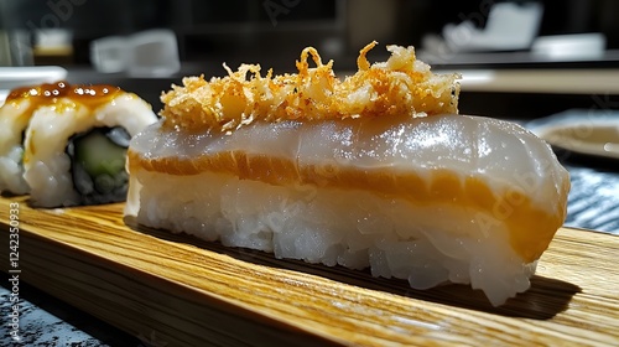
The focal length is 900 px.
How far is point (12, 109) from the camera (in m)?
0.20
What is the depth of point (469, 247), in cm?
13.0
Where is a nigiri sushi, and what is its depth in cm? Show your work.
Pixel: (352, 172)
Opposite edges: (133, 139), (563, 206)
Size in pixels = √((563 − 133)² + (206 − 139)²) = 435 px
Actual size ≈ 6.8 cm
Distance from the camera = focal length × actual size ÷ size in pixels = 900 × 6.8 ÷ 435 = 14.1 cm
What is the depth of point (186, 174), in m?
0.16
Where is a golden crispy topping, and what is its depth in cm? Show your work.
Pixel: (312, 92)
Opposite edges: (164, 107), (456, 82)
Size in pixels = √((456 − 164)² + (107 − 82)²) = 293 px
Actual size ≈ 4.7 cm
Distance from the camera = focal length × actual size ÷ size in pixels = 900 × 4.7 ÷ 293 = 14.4 cm
